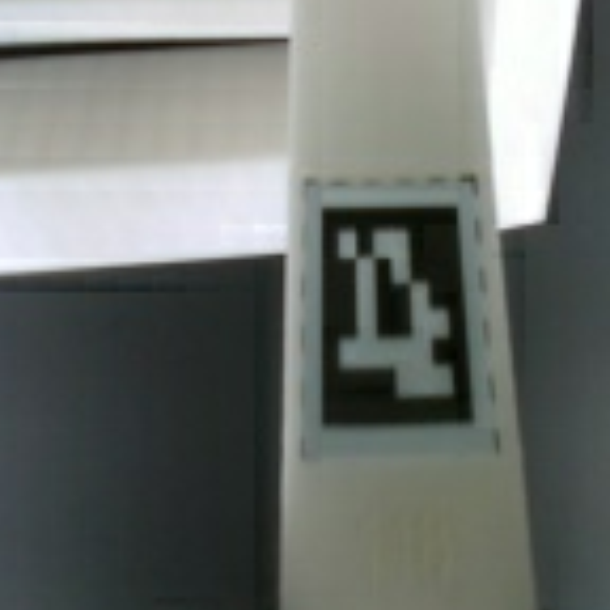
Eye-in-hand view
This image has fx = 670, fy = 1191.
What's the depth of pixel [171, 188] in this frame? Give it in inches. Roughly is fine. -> roughly 7 inches
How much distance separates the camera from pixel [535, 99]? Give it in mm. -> roughly 170 millimetres
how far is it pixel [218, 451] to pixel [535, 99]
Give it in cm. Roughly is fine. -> roughly 16 centimetres
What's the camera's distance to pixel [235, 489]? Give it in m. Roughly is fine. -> roughly 0.30 metres
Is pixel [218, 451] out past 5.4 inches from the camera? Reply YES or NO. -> YES
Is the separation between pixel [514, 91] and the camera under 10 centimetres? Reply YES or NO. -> NO
